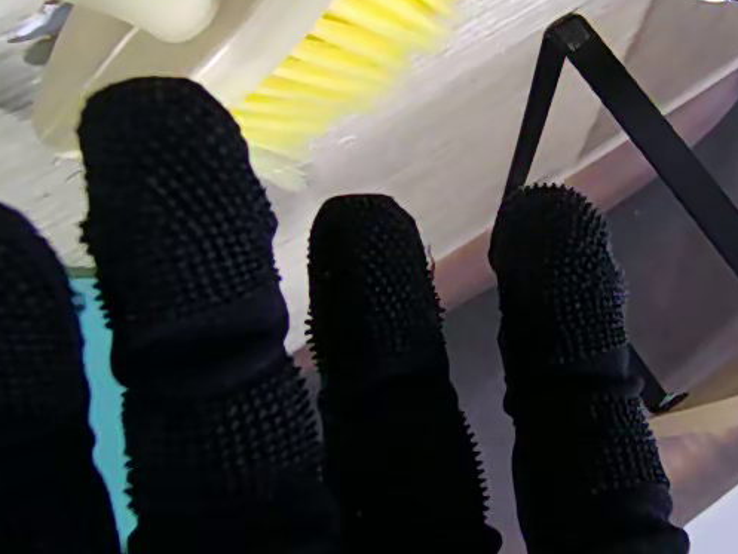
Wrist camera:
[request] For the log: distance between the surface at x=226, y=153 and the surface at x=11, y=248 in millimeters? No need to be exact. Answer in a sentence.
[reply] Measured in 3D, the distance from the surface at x=226, y=153 to the surface at x=11, y=248 is 23 mm.
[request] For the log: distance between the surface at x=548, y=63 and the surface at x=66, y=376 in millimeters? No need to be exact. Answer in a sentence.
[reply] Measured in 3D, the distance from the surface at x=548, y=63 to the surface at x=66, y=376 is 279 mm.
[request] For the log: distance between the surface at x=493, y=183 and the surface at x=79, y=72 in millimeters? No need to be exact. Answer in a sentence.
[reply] Measured in 3D, the distance from the surface at x=493, y=183 to the surface at x=79, y=72 is 299 mm.
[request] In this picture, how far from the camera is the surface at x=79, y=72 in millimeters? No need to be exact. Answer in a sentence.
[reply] The range from the camera to the surface at x=79, y=72 is 161 mm.
